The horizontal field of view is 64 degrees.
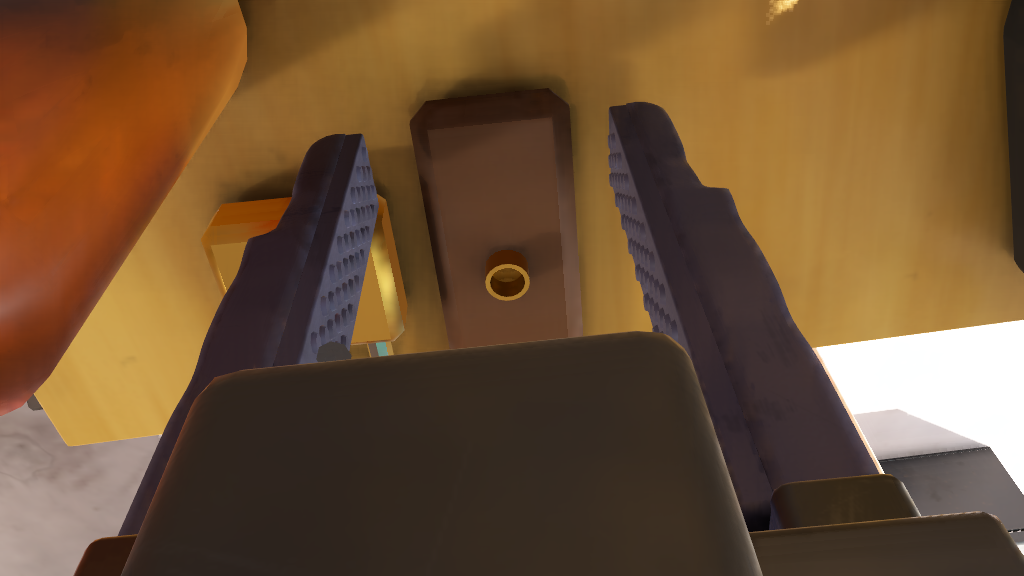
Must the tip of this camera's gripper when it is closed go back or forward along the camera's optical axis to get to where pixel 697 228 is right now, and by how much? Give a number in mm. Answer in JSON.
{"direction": "back", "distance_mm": 47}

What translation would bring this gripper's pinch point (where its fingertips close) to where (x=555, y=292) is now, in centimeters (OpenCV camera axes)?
(1.5, 2.8, 2.9)

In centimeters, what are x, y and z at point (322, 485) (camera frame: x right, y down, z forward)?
(-1.0, 1.0, 4.3)

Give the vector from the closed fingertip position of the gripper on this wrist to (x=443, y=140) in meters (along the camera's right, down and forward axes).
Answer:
(-0.010, -0.004, 0.006)

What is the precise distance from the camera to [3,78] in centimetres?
9.4

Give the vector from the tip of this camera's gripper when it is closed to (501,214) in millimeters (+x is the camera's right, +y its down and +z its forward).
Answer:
(2, 10, 16)

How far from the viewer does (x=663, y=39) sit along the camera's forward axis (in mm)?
172

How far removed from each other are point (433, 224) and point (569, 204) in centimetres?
3.1

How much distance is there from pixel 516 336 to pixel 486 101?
0.060 m

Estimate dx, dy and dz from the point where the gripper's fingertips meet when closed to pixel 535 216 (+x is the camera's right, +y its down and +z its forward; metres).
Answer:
(0.010, 0.011, 0.017)

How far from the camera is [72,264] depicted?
0.093 m

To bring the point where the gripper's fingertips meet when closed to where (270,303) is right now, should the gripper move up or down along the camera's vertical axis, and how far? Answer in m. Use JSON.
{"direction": "down", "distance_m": 0.029}

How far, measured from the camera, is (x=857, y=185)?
0.193 m

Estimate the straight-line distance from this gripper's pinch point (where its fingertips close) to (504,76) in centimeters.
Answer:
2.1

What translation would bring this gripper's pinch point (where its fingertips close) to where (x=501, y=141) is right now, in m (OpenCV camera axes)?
(0.002, -0.004, 0.006)

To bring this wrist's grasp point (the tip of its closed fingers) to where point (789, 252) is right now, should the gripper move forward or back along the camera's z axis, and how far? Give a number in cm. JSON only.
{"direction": "forward", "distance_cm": 3.7}

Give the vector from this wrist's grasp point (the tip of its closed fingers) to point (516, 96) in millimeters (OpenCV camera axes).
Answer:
(5, -13, 5)

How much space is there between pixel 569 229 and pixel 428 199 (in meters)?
0.033

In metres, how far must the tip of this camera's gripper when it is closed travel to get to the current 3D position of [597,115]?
0.030

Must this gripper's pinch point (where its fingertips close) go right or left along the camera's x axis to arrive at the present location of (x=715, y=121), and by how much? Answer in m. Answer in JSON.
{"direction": "right", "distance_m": 0.050}
